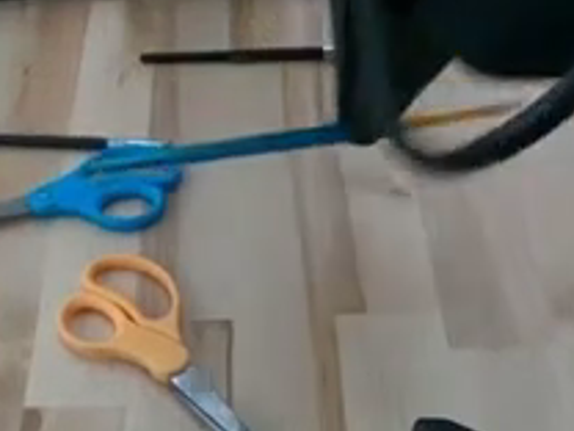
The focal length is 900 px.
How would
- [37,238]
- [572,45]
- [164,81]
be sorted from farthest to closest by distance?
1. [164,81]
2. [37,238]
3. [572,45]

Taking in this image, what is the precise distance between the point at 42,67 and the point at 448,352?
11.56 inches

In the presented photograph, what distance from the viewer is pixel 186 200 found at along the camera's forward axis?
0.443 meters

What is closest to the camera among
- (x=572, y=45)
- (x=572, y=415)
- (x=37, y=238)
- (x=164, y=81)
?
(x=572, y=45)

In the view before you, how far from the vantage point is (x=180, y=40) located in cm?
54.0

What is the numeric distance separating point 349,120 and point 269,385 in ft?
0.361

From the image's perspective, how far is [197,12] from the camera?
0.559 m

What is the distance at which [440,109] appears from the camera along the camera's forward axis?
48.7 centimetres

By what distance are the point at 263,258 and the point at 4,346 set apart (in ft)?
0.408

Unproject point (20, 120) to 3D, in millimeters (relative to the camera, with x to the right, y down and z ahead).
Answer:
(-150, -54, 491)

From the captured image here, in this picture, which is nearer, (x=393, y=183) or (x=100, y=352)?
(x=100, y=352)

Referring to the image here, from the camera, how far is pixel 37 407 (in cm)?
35.7

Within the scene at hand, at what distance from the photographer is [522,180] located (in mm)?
447

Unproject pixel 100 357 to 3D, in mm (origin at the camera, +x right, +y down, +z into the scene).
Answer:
(-80, 61, 373)

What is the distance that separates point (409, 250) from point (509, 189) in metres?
0.061

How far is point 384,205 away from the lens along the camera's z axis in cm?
43.8

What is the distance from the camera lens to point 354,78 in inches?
13.73

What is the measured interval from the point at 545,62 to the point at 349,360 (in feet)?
0.527

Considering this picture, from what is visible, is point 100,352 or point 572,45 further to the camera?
point 100,352

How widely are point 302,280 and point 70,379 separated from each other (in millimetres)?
112

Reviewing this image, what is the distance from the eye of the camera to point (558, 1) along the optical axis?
0.248 m

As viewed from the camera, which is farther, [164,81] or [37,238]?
[164,81]

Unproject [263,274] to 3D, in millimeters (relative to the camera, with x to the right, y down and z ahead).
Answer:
(-12, 27, 408)
